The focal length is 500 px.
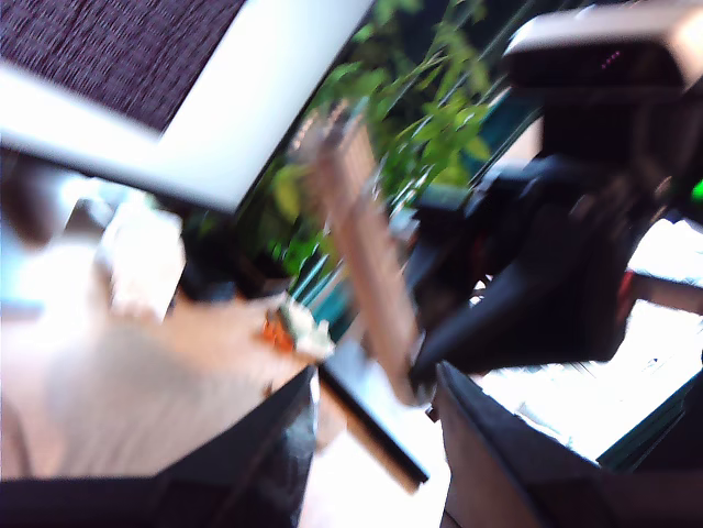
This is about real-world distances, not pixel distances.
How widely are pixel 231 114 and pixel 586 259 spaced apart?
397mm

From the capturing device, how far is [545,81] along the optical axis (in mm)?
207

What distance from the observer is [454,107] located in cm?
81.7

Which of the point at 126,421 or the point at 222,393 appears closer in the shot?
the point at 126,421

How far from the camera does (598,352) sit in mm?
188

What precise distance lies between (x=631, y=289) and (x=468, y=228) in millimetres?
65

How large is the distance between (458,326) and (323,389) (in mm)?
550

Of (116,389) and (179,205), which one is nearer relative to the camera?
(116,389)

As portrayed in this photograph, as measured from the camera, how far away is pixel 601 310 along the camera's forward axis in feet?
0.59

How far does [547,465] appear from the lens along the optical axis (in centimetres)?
8.0

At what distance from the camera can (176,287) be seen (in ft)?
1.90

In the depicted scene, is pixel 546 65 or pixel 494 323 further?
pixel 546 65

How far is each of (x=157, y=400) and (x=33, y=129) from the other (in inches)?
9.44

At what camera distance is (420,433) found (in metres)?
0.77

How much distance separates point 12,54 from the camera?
0.31 m

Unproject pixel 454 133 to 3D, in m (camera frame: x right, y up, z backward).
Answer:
(0.149, 0.234, -0.826)

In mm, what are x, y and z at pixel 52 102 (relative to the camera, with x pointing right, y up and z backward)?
(-217, 119, -346)

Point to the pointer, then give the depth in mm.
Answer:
(363,252), 126 mm
